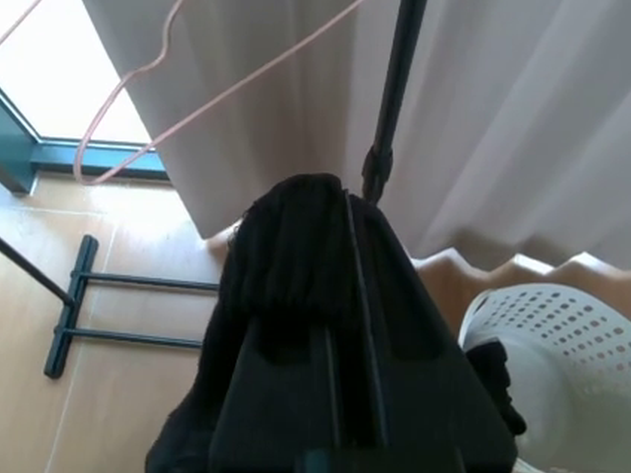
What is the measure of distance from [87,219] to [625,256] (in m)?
1.51

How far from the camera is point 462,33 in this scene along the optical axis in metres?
0.71

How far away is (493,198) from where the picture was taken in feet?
3.66

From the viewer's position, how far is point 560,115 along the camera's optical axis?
83.4cm

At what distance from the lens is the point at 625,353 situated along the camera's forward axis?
1065 mm

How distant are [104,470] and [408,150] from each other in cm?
105.0

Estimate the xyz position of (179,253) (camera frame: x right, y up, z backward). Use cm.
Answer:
(-39.5, -5.0, -139.4)

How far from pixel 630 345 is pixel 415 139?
2.088ft

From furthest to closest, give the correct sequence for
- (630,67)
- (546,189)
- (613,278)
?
(613,278) > (546,189) > (630,67)

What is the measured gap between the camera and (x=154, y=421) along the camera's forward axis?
121.2 centimetres

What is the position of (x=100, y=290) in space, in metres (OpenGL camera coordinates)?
(-0.610, -0.154, -1.349)

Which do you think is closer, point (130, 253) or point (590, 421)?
point (590, 421)

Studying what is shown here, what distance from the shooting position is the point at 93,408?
1.22m

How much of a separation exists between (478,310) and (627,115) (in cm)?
43.2

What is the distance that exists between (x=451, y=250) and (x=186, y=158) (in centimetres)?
80.6

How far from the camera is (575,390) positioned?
1220 mm

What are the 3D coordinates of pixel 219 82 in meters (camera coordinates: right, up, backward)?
(-0.170, 0.274, -0.853)

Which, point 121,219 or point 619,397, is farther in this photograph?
point 121,219

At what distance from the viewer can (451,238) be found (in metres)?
1.32

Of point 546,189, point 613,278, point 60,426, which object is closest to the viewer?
point 546,189

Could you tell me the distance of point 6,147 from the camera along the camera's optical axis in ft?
4.36

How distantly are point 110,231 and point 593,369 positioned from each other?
132.9cm

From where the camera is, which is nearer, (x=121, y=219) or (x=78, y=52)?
(x=78, y=52)
